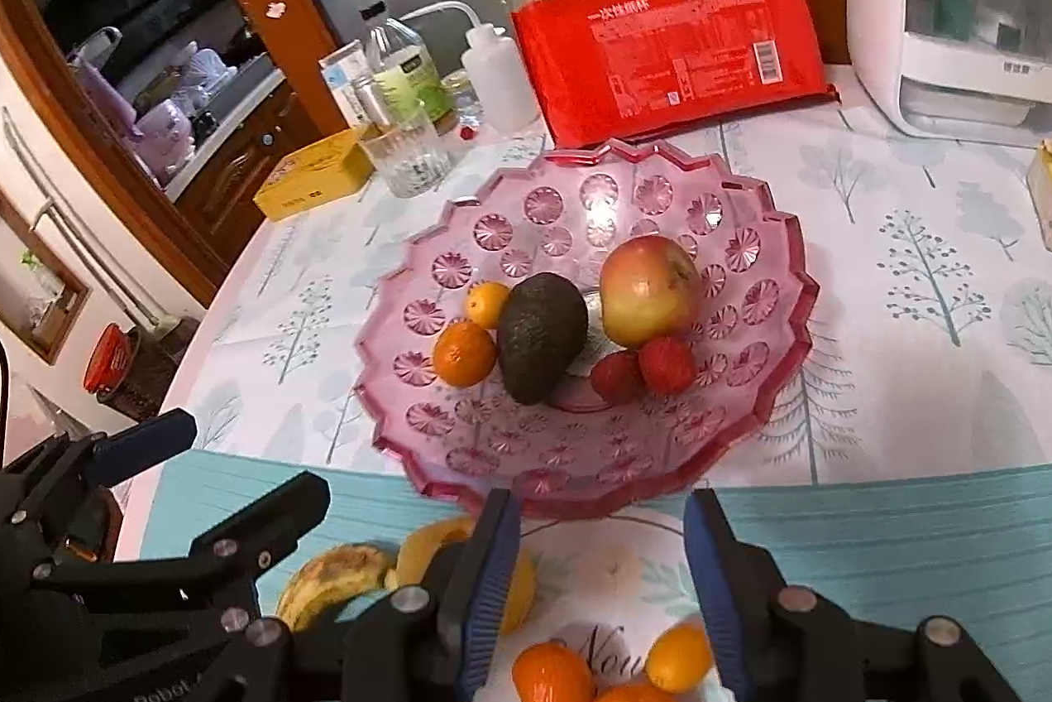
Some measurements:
Is `depth(the yellow fruit at pixel (679, 657)) - depth(the dark avocado)` negative or positive? negative
Which of the pink scalloped plastic fruit tray at pixel (578, 456) or the dark avocado would throw a shadow covering less area if both stood equally far from a single light? the dark avocado
Scanned at equal distance, which of the dark avocado or the pink scalloped plastic fruit tray at pixel (578, 456) would fill fewer pixels of a time-of-flight sensor's image? the dark avocado
If the items were numbered upward starting from the bottom of the picture, which of the dark avocado or the yellow fruit at pixel (679, 657) gets the smaller number? the yellow fruit
